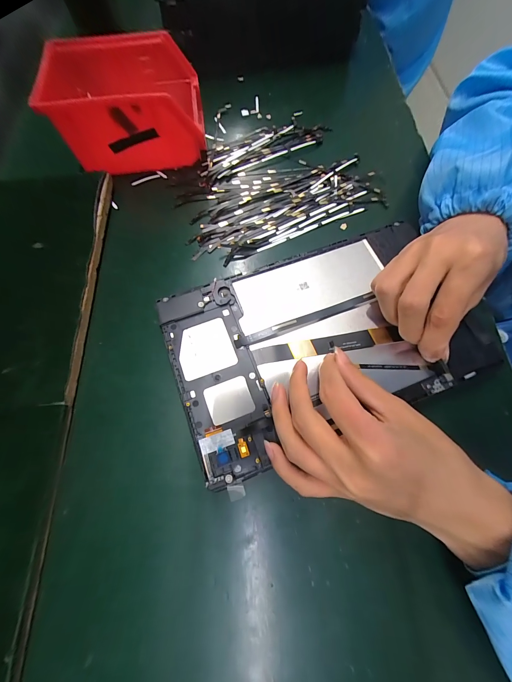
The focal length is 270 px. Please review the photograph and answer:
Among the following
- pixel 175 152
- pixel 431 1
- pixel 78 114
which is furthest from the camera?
pixel 431 1

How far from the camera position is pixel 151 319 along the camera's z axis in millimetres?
232

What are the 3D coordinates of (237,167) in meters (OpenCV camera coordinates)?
(-0.020, -0.192, 0.293)

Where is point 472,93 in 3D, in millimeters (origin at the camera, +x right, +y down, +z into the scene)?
(223, -254, 273)

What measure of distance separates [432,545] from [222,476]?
0.138m

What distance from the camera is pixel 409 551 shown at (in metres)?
0.168

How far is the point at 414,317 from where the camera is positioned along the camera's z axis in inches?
7.01

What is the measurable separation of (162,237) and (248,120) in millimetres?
198

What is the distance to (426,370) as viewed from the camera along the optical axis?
205mm

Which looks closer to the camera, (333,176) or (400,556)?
(400,556)

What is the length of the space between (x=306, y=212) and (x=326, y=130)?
4.98 inches

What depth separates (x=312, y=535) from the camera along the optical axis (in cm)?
17.5

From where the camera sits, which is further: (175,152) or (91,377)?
(175,152)

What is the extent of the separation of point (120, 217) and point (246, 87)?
27.9cm

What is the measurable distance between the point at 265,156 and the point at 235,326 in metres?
0.217

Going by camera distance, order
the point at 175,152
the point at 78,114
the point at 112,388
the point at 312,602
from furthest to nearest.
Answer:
the point at 175,152, the point at 78,114, the point at 112,388, the point at 312,602

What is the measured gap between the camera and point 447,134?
0.258 meters

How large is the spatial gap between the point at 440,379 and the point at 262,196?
23.7 centimetres

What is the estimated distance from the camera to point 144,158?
28.3 centimetres

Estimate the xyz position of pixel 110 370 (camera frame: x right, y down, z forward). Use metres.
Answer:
(-0.119, 0.024, 0.218)

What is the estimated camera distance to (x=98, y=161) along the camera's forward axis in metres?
0.278

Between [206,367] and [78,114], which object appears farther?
[78,114]

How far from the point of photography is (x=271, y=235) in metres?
0.262
